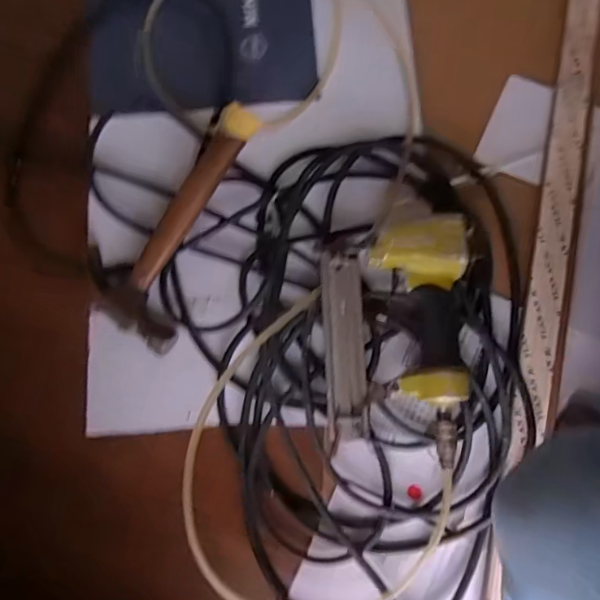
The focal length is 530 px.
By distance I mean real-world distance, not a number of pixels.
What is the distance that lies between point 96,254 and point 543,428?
55.7cm

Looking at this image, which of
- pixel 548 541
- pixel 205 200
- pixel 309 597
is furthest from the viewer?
pixel 205 200

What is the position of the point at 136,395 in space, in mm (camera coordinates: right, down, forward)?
(-193, 113, 620)

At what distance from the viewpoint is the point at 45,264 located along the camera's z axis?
0.670 m

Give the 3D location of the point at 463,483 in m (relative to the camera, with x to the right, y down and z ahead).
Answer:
(0.181, 0.204, 0.585)

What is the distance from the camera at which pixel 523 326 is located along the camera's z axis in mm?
609

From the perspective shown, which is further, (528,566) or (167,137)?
(167,137)

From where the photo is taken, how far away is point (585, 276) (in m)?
0.631

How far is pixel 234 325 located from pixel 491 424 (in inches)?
12.01

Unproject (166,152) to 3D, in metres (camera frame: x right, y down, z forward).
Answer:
(-0.169, -0.186, 0.665)

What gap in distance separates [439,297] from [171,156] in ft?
1.222

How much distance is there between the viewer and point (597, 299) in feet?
2.055

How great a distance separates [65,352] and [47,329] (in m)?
0.037

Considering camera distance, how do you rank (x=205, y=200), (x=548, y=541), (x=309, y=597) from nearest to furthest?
(x=548, y=541) → (x=309, y=597) → (x=205, y=200)

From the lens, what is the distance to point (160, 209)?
651 mm

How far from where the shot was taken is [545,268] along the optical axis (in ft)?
2.030

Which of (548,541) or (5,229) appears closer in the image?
(548,541)

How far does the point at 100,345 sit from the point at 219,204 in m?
0.222

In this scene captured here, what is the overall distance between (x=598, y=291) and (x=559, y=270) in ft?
0.192

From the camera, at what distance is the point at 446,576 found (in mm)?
554

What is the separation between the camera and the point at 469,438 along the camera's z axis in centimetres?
57.5

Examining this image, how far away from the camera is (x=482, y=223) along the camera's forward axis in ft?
2.084

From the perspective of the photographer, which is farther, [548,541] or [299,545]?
[299,545]
